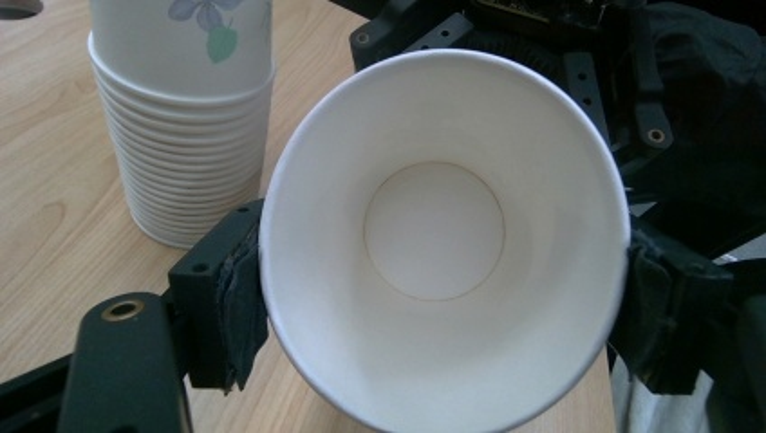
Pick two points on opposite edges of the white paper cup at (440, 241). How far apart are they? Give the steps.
True size: about 7.4 cm
Endpoints: (261, 241), (627, 241)
Apparent size = 627 - 261 = 366 px
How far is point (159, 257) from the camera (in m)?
0.21
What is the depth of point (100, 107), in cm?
26.7
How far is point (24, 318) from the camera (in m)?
0.18
